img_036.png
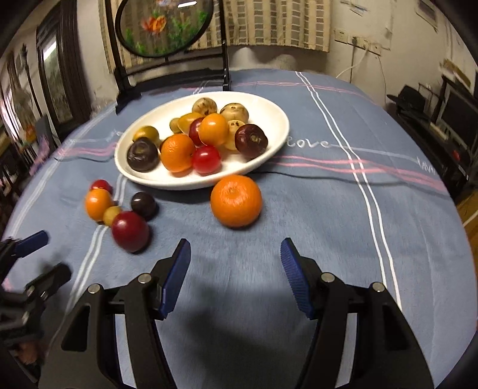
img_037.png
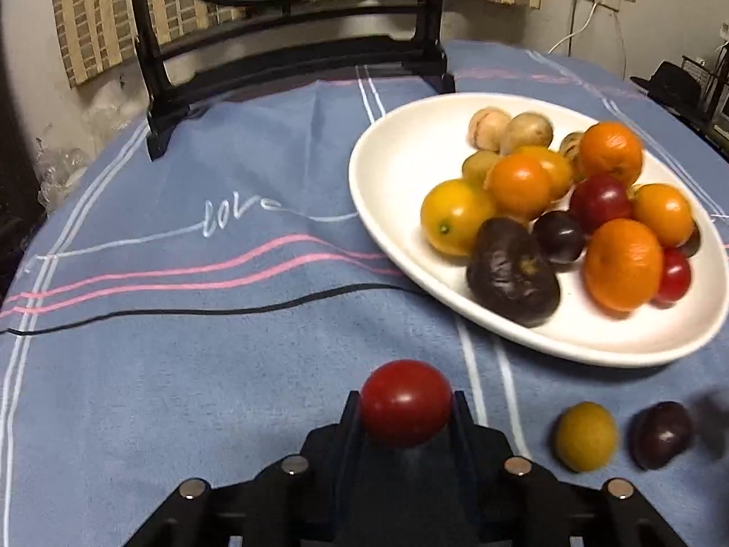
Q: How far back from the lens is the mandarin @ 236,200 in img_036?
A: Depth: 148mm.
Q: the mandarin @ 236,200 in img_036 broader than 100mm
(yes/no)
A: No
